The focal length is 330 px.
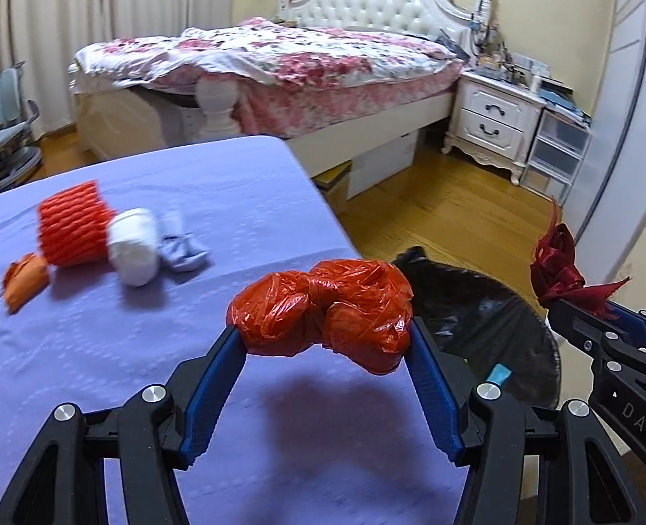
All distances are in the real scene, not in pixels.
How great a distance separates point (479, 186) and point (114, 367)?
1829 mm

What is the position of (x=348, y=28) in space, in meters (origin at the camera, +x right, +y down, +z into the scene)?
(0.205, -1.791, 2.054)

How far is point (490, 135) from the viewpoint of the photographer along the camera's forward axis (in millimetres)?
1624

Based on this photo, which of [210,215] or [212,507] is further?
[210,215]

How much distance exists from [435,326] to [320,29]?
1.996 meters

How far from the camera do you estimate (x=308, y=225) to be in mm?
266

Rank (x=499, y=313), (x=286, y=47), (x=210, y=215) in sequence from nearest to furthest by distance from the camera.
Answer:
(x=210, y=215) → (x=499, y=313) → (x=286, y=47)

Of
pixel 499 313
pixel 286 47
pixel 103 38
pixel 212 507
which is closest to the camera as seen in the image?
pixel 212 507

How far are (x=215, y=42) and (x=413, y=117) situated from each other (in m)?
0.954

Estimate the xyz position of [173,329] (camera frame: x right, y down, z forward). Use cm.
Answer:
(-9.2, 4.2, 18.5)

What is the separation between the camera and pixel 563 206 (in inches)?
60.15

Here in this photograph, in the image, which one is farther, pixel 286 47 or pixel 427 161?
pixel 427 161

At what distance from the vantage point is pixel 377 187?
1.490 meters

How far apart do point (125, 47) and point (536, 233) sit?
2.408 metres

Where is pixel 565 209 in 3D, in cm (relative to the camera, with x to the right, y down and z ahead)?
(133.6, -27.2, 142.5)

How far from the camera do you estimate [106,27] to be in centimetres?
169.1

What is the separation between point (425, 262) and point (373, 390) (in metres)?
0.280

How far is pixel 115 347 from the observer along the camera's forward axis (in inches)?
6.64

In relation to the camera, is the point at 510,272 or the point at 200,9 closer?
the point at 510,272

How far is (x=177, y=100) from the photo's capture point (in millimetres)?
645

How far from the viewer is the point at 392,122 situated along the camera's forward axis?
4.187 ft

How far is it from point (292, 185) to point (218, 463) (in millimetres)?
252

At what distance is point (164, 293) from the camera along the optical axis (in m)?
0.204
